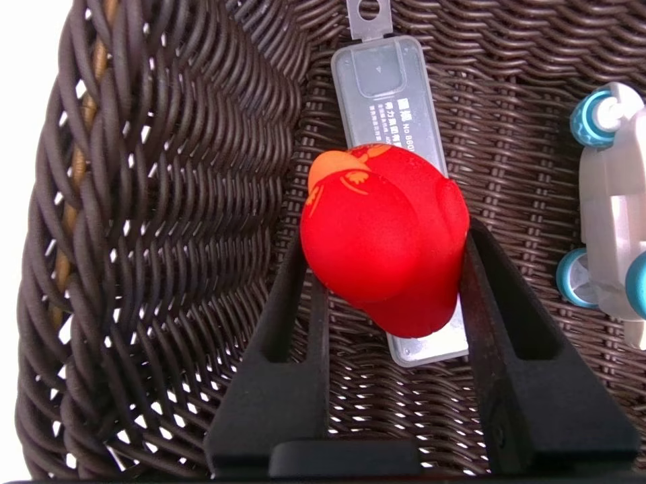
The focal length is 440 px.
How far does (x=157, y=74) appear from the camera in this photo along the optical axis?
0.108 m

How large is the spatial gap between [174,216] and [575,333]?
17.3 cm

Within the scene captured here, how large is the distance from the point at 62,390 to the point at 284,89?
0.123 metres

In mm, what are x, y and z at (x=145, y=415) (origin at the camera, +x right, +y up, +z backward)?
(-47, -46, -119)

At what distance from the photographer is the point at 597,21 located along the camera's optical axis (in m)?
0.143

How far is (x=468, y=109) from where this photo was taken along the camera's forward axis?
187 millimetres

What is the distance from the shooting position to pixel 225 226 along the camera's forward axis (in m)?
0.155

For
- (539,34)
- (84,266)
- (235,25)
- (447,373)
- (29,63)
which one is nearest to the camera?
(84,266)

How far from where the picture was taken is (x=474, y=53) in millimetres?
177

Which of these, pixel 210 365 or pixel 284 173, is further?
pixel 284 173

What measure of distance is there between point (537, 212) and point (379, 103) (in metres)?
0.086

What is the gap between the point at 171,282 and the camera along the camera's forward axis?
0.130 m

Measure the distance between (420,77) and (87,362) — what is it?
0.143m

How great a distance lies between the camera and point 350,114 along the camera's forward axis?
167mm

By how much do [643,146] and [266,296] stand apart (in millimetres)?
153

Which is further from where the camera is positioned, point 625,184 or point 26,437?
point 625,184

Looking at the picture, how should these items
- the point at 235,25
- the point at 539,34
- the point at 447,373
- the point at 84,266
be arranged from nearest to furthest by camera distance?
the point at 84,266 < the point at 235,25 < the point at 539,34 < the point at 447,373

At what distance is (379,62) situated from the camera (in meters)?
0.165

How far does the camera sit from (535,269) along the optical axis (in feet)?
0.610

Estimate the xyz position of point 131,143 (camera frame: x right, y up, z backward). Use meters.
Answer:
(-0.045, 0.023, -0.105)

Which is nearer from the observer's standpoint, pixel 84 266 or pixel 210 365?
pixel 84 266

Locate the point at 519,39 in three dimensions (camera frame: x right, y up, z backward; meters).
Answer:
(0.077, 0.079, -0.163)

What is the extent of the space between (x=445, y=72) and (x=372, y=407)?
0.143 meters
